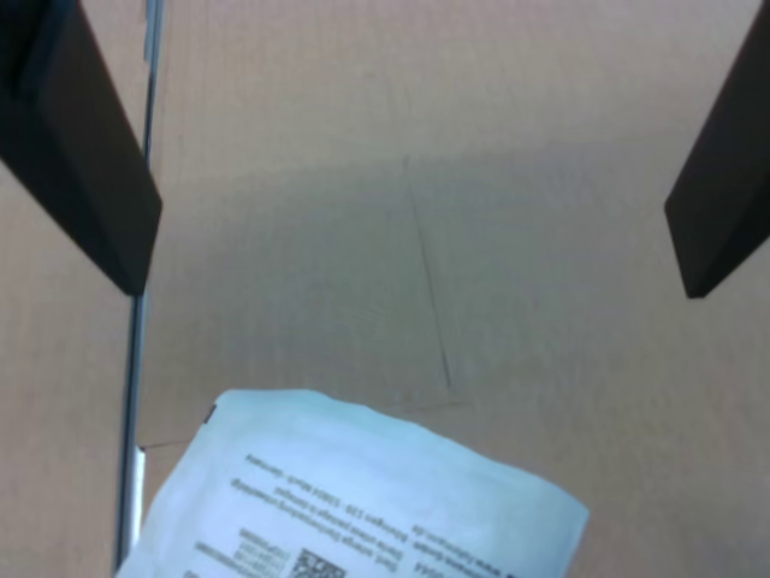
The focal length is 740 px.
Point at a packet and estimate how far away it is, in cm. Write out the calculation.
Pixel: (361, 494)
Opposite edges: (163, 484), (554, 484)
Size in pixels = 554 − 163 = 391 px
True size ≈ 6.9 cm
Depth = focal length × true size ÷ size in pixels = 740 × 6.9 ÷ 391 = 13.1 cm
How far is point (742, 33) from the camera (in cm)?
25.3
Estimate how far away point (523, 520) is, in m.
0.126
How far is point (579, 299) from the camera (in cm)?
18.9
